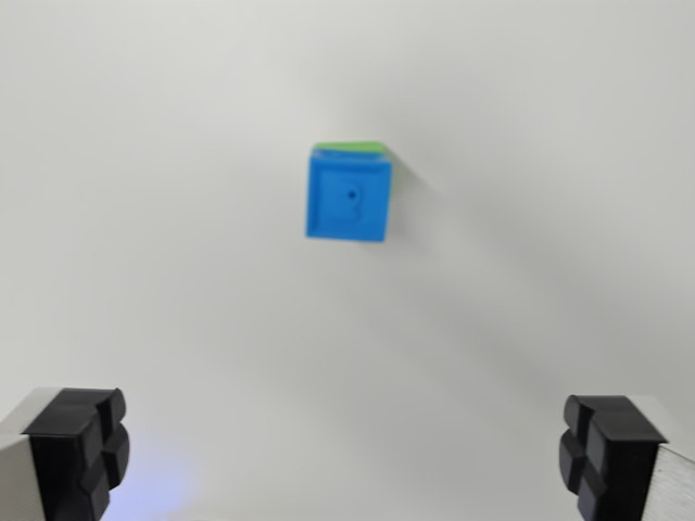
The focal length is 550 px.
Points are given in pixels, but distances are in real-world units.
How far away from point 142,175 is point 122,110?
0.053 meters

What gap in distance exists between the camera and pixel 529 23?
1.399 ft

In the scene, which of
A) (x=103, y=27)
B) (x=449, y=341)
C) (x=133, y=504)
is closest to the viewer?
(x=103, y=27)

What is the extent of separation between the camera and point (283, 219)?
0.468 m

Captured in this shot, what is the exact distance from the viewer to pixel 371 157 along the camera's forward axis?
1.226 feet

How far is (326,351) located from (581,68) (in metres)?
0.318

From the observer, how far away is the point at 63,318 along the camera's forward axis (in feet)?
1.610

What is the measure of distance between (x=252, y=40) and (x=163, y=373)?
0.302 meters

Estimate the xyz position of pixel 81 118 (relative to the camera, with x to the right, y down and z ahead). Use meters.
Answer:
(-0.220, -0.115, 0.444)

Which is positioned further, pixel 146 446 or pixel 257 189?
pixel 146 446

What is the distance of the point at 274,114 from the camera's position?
0.445 metres

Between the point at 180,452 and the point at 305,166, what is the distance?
0.300 m

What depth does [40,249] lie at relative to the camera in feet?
1.552

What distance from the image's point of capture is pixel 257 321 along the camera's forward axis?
494 mm

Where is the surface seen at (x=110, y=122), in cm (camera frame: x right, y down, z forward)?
(-19.8, -11.3, 44.5)

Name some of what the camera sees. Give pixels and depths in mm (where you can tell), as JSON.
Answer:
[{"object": "white table", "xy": [163, 217], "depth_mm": 467}, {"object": "green cube", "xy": [350, 147]}, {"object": "blue cube", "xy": [349, 197], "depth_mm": 357}]

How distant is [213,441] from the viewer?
52.8cm

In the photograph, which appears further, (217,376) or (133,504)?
(133,504)
